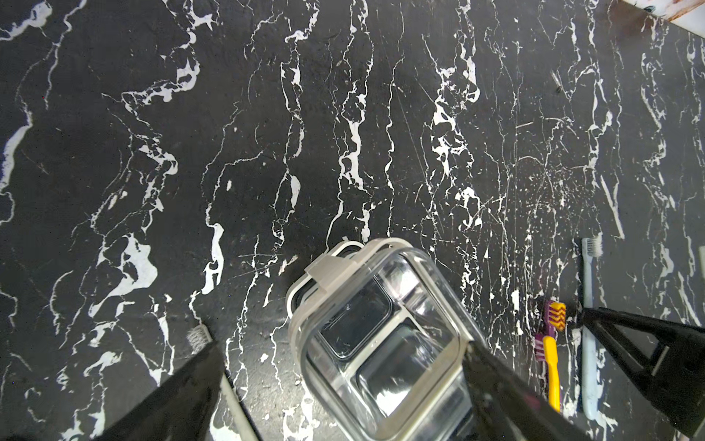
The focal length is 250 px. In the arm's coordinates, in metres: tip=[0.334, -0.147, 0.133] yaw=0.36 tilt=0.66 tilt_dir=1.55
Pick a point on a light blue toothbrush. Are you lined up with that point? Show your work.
Light blue toothbrush: at (591, 242)
Where the gripper would land if lowered straight down: (306, 298)
Offset right in the picture ≈ 0.338 m
Offset up in the picture ≈ 0.044 m
Picture right, in the arm's axes = (cos(yaw), sin(yaw)) = (cos(0.36), sin(0.36)) = (0.936, 0.352)
Picture up, in the arm's axes = (-sin(yaw), cos(yaw)) = (-0.352, 0.936)
Move = offset right · picture right + offset up · picture up = 0.338 · (0.936, 0.352) + 0.044 · (-0.352, 0.936) = (0.301, 0.160) m
New position = tip + move = (0.334, -0.147) + (0.301, 0.160) = (0.635, 0.013) m
Distance to move = √(0.301² + 0.160²) = 0.341 m
Lined up (within 0.02 m)? 0.341 ≥ 0.02, so no
